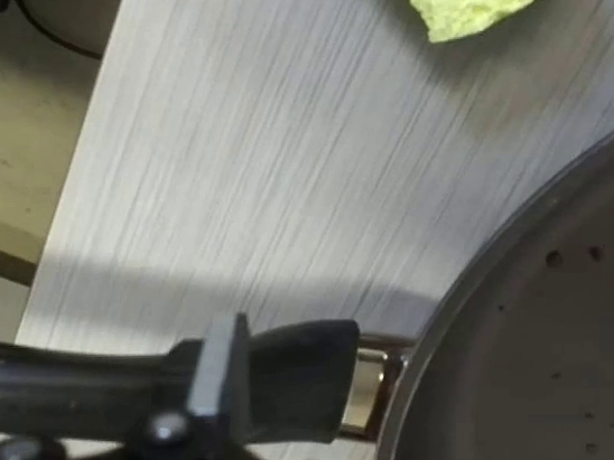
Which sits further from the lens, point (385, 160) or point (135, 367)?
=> point (385, 160)
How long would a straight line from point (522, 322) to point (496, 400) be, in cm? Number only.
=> 3
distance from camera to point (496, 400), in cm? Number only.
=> 31
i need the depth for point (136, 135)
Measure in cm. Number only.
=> 28
